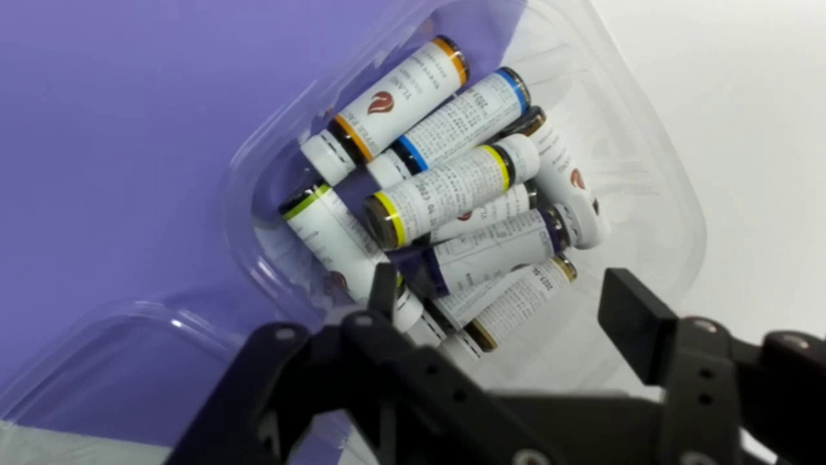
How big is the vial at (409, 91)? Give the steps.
Actual size ≈ 7.8 cm
Edges: (315, 168), (460, 50)
Apparent size = sqrt((460 - 315)^2 + (168 - 50)^2) = 187 px
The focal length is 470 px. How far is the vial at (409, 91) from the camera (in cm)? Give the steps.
Depth = focal length * actual size / apparent size = 470 * 7.8 / 187 = 19.6 cm
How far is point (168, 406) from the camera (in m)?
0.224
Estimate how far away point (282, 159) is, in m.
0.211
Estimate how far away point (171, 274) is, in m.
0.210
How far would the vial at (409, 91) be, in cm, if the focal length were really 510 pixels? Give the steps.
Depth = focal length * actual size / apparent size = 510 * 7.8 / 187 = 21.3 cm
